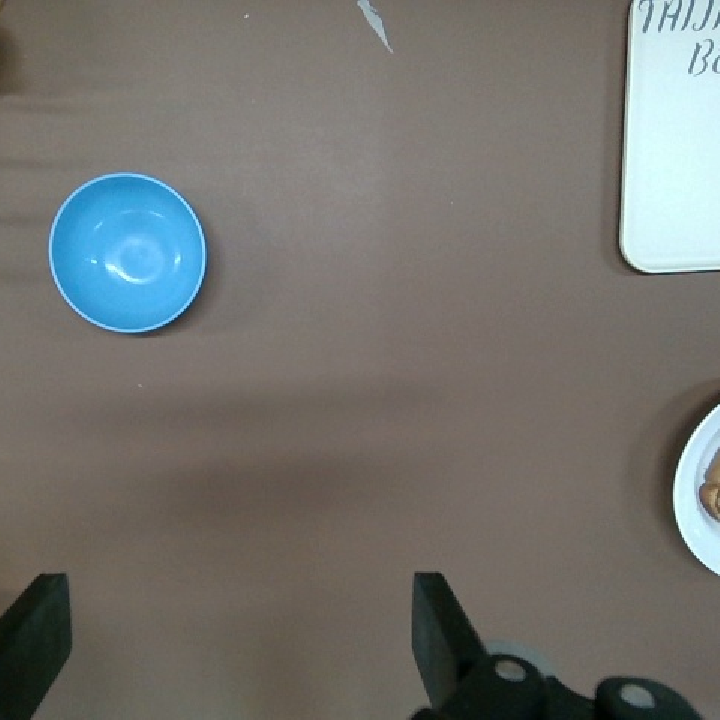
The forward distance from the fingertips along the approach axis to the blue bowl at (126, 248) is 38.0cm.
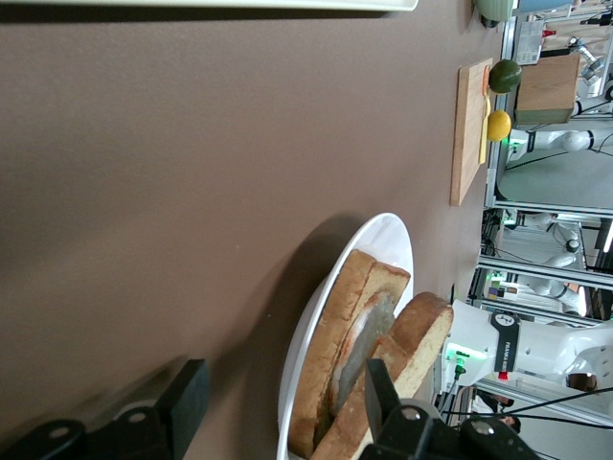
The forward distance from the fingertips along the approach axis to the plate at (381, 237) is 10.6cm.
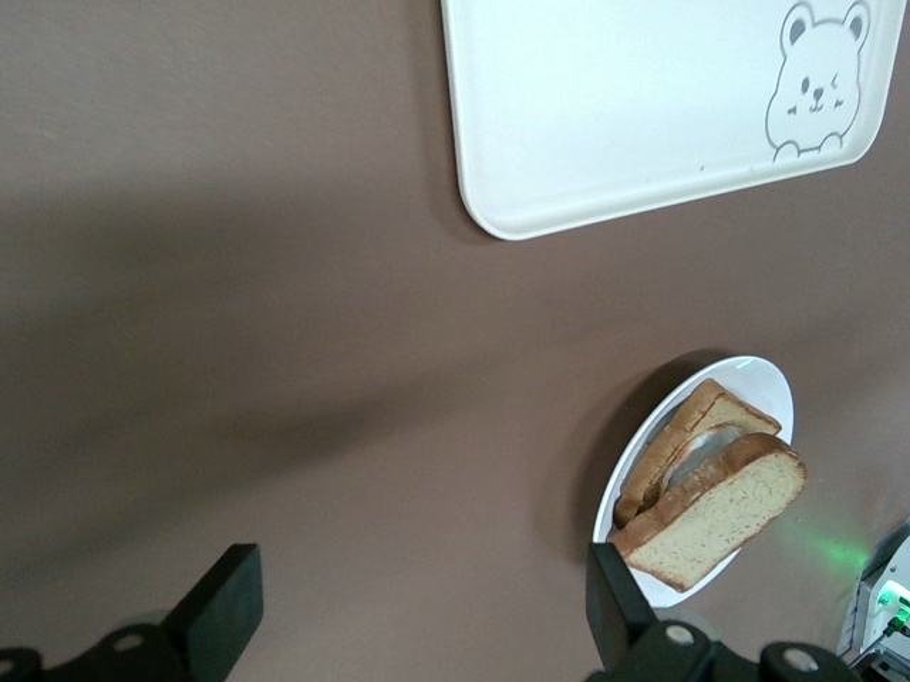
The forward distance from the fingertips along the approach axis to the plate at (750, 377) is 25.7cm.
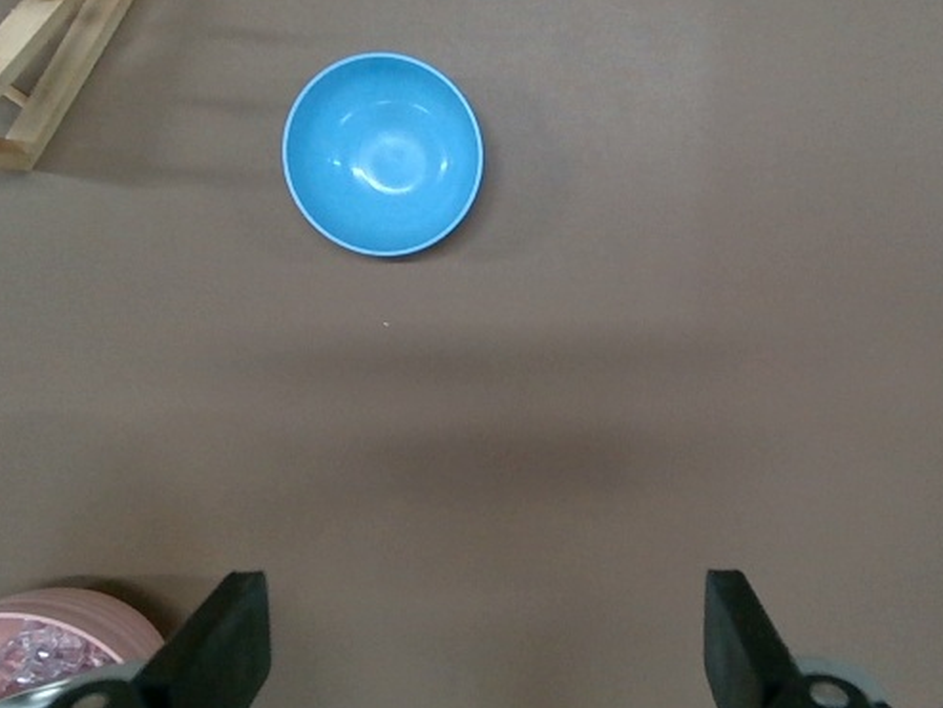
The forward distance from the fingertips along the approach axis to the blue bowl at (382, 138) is 38.0cm.
